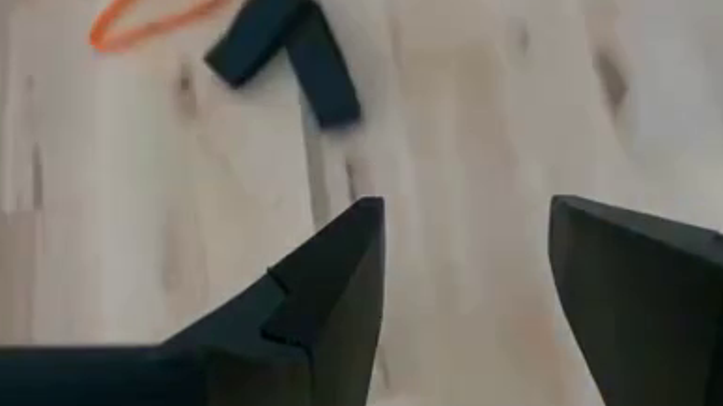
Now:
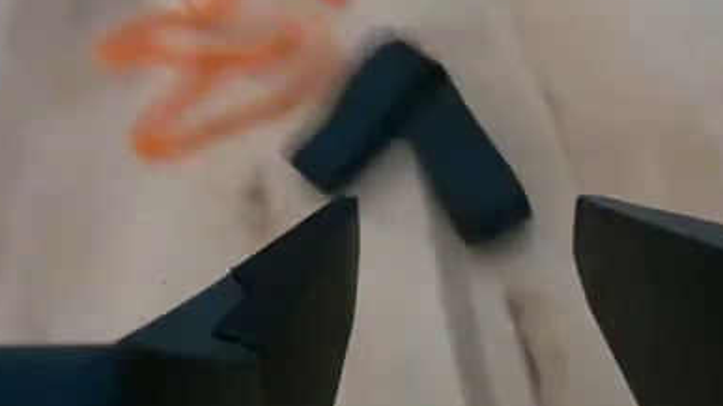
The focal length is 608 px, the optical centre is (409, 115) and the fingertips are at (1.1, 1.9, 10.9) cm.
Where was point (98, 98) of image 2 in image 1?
out of view
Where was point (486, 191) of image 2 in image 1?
[335, 96]
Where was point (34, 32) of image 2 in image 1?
out of view
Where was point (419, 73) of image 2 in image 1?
[299, 5]
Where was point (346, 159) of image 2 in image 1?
[251, 63]
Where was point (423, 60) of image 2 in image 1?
out of view
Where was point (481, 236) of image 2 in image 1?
[333, 123]
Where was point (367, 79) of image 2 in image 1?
[261, 4]
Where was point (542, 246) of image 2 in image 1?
[371, 130]
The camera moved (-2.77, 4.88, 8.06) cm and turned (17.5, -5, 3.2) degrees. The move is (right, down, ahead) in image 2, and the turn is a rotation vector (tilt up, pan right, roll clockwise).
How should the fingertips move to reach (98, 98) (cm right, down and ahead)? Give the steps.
In image 1: out of view, so can't triangulate
Estimated depth ≈ 22.3 cm
Right of the camera = (x − centre x) × depth ÷ focal length = (98 − 409) × 22.3 ÷ 608 = -11.4 cm
Down from the camera = (y − centre y) × depth ÷ focal length = (98 − 115) × 22.3 ÷ 608 = -0.6 cm
From the fingertips = (right, down, depth) − fingertips = (-11.4, -0.6, 22.3) − (1.1, 1.9, 10.9) = (-12.5, -2.5, 11.4) cm
Between the fingers? no
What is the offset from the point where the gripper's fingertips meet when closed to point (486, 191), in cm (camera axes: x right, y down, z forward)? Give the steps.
In image 1: (335, 96)
Lens distortion: small
With the camera's turn undone = (335, 96) rotated by (-17.5, 5, -3.2) degrees = (391, 288)
Shift in y = 288 − 191 = 97 px
Pixels from centre = 288 − 115 = 173 px
Depth = (focal length × move down − pixels from centre × move ahead) ÷ shift = (608 × 4.88 − 173 × 8.06) ÷ 97 = (2967.04 − 1394.38) ÷ 97 = 1572.66 ÷ 97 = 16.2 cm
Right of the camera = (x − centre x) × depth ÷ focal length = (486 − 409) × 16.2 ÷ 608 = 2.1 cm
Down from the camera = (y − centre y) × depth ÷ focal length = (191 − 115) × 16.2 ÷ 608 = 2.0 cm
From the fingertips = (right, down, depth) − fingertips = (2.1, 2.0, 16.2) − (1.1, 1.9, 10.9) = (1.0, 0.1, 5.3) cm
Between the fingers? no
